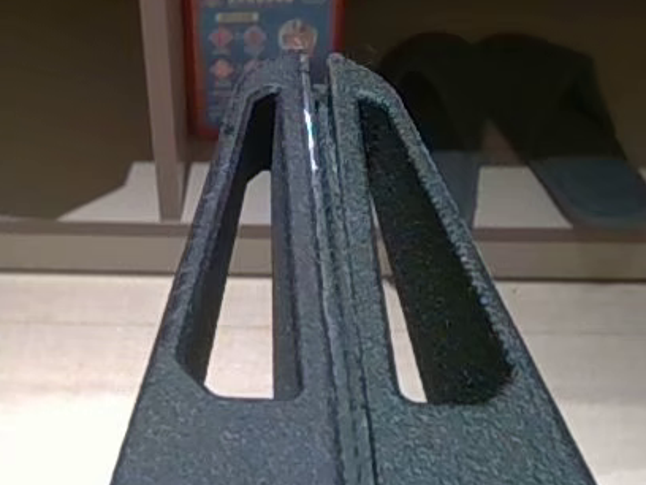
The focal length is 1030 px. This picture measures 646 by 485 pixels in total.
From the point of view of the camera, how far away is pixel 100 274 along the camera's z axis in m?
0.951

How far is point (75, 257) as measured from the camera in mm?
932

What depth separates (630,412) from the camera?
0.893m

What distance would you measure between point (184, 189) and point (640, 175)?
400 mm

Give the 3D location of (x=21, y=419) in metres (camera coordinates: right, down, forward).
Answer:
(-0.248, 0.143, 0.855)

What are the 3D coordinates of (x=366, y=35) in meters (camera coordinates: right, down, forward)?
(0.044, -0.214, 1.064)

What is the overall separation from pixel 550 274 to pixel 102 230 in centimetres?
40.1

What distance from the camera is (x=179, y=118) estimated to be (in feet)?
2.802

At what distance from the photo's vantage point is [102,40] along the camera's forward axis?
1041 mm

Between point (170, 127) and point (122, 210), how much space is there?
0.390 feet

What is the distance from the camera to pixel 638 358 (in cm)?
92.5

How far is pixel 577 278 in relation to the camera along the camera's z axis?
3.175 feet

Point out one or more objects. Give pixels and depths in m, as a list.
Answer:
- slippers (550, 122): 0.967 m

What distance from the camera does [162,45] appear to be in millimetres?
758
